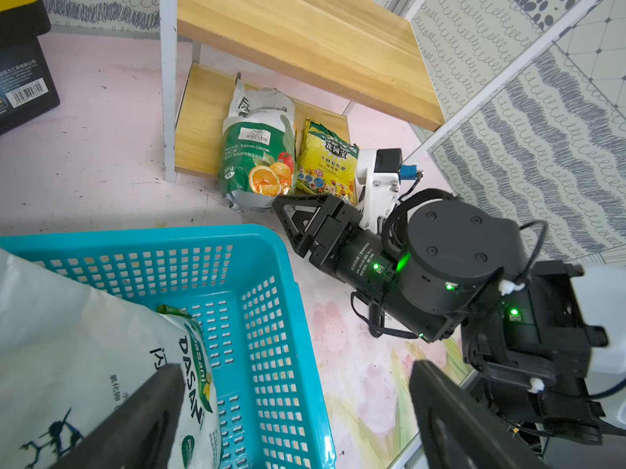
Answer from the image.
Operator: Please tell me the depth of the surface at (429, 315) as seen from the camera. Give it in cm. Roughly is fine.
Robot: 23 cm.
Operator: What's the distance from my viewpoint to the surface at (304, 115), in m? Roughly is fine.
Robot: 0.48 m.
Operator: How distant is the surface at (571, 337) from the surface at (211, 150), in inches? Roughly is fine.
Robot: 16 in.
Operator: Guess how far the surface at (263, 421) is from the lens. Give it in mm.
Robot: 277 mm.
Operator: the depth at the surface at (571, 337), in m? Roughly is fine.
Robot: 0.20 m.
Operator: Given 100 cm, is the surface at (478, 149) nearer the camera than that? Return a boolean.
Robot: True
